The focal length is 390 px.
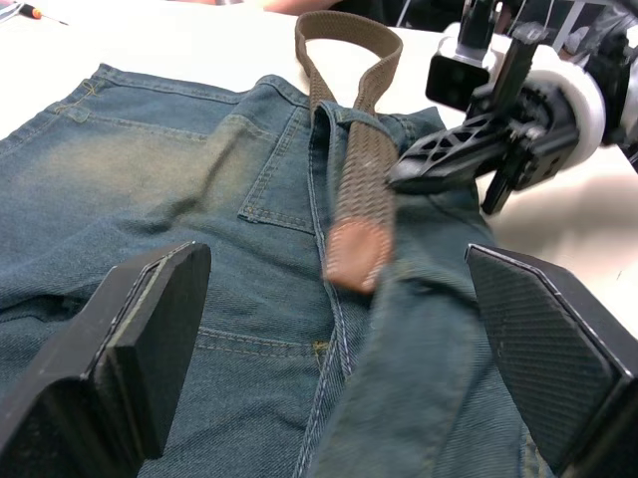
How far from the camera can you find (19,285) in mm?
206

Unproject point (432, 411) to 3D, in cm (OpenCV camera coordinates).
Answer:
(5.0, 7.6, 17.1)

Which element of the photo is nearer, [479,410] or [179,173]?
[479,410]

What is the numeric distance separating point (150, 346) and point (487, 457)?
15.6 centimetres

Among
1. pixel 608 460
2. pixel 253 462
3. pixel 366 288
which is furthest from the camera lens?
pixel 366 288

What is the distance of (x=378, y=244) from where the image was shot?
0.710 feet

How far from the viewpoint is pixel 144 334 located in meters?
0.062

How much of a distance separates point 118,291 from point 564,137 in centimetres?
23.1

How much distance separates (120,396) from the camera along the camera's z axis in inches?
2.38

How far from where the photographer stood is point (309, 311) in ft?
0.682

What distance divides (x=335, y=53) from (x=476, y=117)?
0.897 feet

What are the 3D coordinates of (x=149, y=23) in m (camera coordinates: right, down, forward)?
(-0.202, -0.259, 0.469)

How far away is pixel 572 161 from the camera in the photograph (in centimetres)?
22.7

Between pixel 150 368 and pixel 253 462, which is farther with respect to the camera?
pixel 253 462

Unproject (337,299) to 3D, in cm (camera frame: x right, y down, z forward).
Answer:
(1.0, 3.2, 20.8)

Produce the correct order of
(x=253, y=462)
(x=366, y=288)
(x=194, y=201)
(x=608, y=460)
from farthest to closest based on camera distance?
(x=194, y=201) → (x=366, y=288) → (x=253, y=462) → (x=608, y=460)

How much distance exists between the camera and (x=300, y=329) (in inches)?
7.90

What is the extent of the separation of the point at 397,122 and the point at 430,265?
14.7 centimetres

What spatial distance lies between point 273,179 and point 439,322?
0.516ft

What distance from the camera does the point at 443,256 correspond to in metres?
0.229

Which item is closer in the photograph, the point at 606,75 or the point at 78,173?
the point at 606,75

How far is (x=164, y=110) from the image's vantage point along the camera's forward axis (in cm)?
35.3

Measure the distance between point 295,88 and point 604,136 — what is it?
0.821 ft
